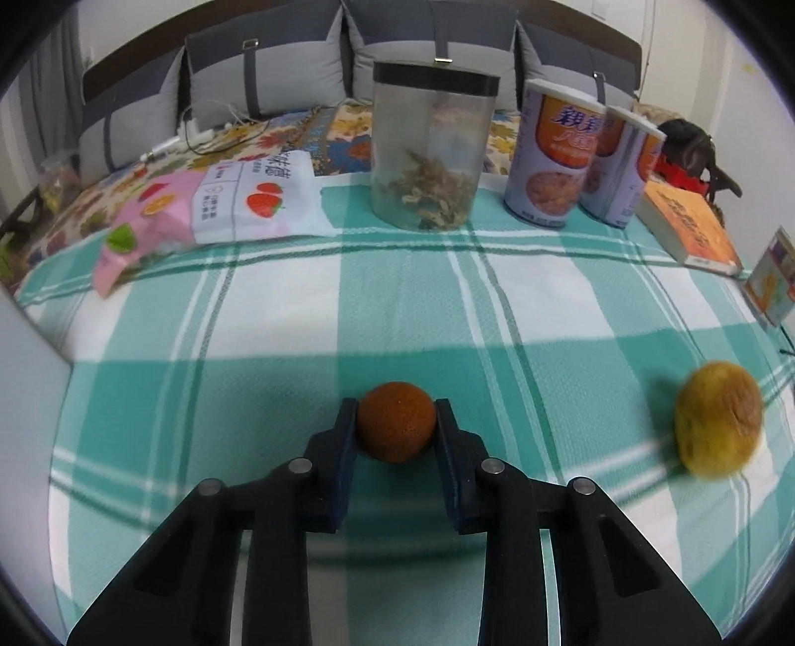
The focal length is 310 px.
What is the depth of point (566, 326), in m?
0.163
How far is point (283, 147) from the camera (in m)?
0.536
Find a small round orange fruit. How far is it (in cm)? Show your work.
Pixel: (396, 422)
Edge pixels: (356, 422), (436, 422)
Size in pixels = 436 - 356 = 80 px
Real size ≈ 2.8 cm
Distance = focal length × real size / size in pixels = 310 × 2.8 / 80 = 10.8 cm
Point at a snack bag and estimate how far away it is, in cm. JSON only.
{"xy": [209, 209], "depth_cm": 17.9}
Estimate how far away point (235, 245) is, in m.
0.204
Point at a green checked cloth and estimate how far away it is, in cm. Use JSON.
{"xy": [278, 377], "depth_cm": 14.2}
